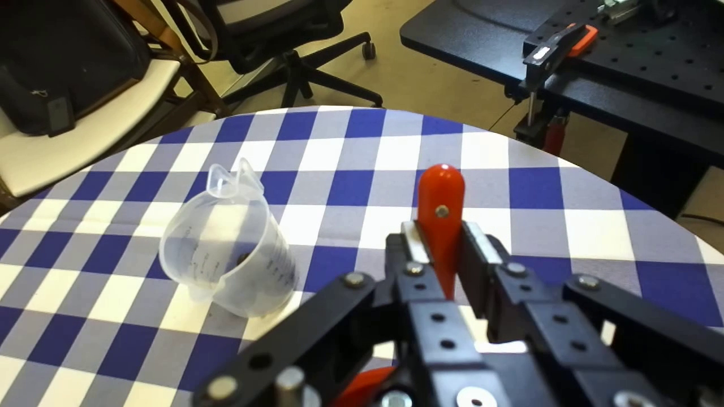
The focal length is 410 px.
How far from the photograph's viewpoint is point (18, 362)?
37.6cm

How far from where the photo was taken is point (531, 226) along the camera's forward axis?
1.085 ft

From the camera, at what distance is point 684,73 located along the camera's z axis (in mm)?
365

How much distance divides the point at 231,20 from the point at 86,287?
3.344 ft

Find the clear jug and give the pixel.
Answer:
[226, 265]

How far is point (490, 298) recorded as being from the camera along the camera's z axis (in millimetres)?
128

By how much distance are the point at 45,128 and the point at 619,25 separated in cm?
113.9

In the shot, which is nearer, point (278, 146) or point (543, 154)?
point (543, 154)

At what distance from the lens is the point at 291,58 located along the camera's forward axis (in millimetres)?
1533

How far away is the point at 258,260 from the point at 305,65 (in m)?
1.41

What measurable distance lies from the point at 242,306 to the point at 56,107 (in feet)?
3.02

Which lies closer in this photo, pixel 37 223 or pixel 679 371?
pixel 679 371

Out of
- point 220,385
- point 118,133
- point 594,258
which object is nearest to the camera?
point 220,385

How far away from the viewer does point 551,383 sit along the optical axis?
8.7cm

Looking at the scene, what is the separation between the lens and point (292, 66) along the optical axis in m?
1.55

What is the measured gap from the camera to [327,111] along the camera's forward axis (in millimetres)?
478

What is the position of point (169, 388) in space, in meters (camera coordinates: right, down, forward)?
(-0.151, 0.146, 0.327)

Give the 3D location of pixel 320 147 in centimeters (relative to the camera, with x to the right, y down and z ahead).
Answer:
(-4.3, -6.0, 44.4)
